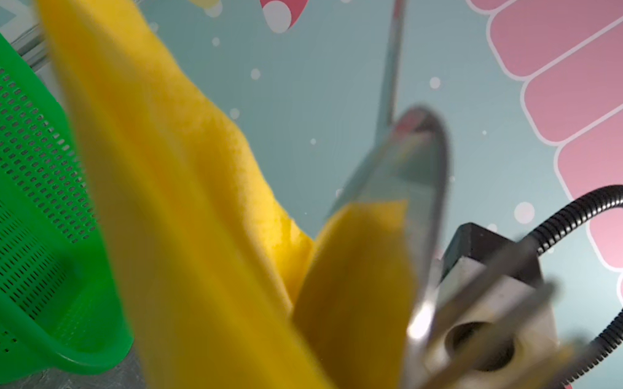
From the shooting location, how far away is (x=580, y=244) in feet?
1.978

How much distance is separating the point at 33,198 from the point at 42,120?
0.083 meters

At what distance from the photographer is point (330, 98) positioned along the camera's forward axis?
0.651 m

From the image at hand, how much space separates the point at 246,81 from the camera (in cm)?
66.6

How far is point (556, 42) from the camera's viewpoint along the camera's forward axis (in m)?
0.616

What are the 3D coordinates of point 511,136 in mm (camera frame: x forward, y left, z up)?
(619, -305, 80)

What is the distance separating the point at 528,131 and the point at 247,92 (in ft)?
1.419

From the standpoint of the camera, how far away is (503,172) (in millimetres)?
619

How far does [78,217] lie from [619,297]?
77.0 centimetres

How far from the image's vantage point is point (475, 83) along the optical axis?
62.8 centimetres

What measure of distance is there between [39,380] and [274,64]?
486 mm

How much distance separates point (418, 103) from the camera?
0.636 metres

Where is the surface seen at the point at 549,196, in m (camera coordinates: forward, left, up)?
(0.610, -0.365, -0.004)

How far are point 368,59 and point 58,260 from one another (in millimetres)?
488

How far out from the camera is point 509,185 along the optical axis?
61.7cm

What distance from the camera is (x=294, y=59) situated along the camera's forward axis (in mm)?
659

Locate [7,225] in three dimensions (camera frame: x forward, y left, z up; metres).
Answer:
(0.453, 0.318, -0.034)
